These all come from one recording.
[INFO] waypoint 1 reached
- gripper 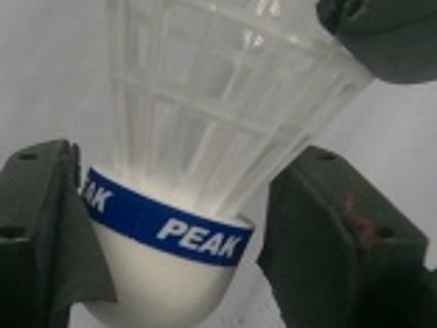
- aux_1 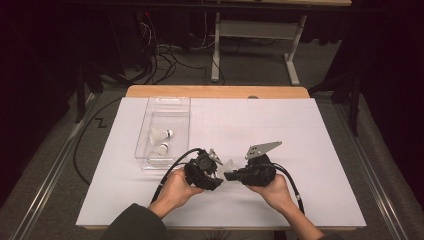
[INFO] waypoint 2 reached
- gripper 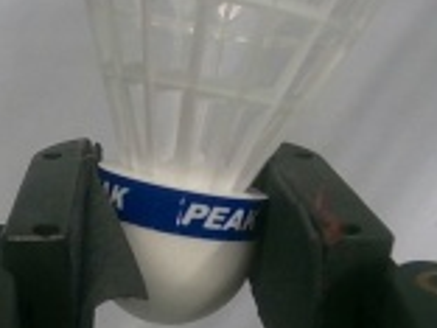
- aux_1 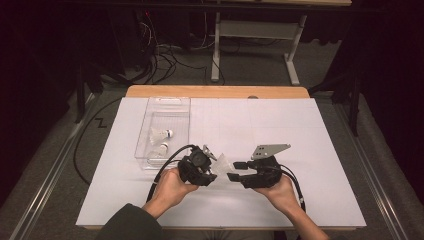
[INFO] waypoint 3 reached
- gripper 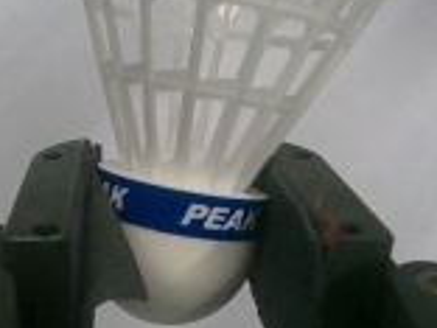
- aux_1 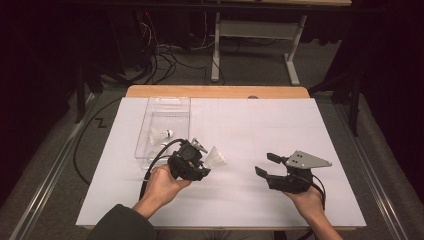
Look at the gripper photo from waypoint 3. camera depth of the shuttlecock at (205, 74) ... 90mm
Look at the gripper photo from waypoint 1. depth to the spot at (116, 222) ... 77mm
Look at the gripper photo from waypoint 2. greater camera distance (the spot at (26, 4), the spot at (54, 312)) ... the spot at (26, 4)
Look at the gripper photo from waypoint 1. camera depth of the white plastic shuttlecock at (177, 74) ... 74mm
